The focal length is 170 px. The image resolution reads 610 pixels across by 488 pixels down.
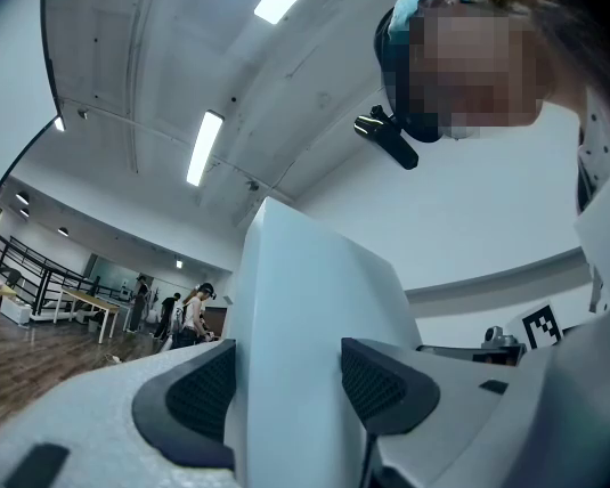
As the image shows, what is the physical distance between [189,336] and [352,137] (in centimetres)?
306.0

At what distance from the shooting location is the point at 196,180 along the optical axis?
2077 mm

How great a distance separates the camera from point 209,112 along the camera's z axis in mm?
1277

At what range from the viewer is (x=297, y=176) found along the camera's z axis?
232.4 cm

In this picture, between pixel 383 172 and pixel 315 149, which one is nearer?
pixel 383 172

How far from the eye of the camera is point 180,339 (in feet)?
5.29

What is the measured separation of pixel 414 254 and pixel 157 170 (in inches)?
162.34

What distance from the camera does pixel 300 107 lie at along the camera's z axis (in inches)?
66.11

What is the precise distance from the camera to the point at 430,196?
105.7 cm

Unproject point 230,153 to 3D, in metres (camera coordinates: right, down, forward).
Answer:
(-0.985, -1.257, 2.091)

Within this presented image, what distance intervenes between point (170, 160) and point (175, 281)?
13.070 feet

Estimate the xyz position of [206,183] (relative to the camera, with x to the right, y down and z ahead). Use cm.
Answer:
(-170.3, -110.5, 268.7)

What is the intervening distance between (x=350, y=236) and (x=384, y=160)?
829 mm

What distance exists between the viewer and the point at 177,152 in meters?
2.26

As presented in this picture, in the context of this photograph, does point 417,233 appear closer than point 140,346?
Yes

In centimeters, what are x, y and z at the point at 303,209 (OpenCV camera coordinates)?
(-1.3, -48.2, 236.2)

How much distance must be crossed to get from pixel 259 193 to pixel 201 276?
12.313 feet

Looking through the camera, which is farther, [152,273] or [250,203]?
[152,273]

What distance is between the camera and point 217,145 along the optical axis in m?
2.04

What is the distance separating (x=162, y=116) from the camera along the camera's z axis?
1.72 meters

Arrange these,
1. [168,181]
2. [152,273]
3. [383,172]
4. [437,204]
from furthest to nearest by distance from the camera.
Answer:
1. [152,273]
2. [168,181]
3. [383,172]
4. [437,204]

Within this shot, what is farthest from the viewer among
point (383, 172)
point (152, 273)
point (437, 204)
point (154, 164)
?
point (152, 273)

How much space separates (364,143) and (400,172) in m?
0.74
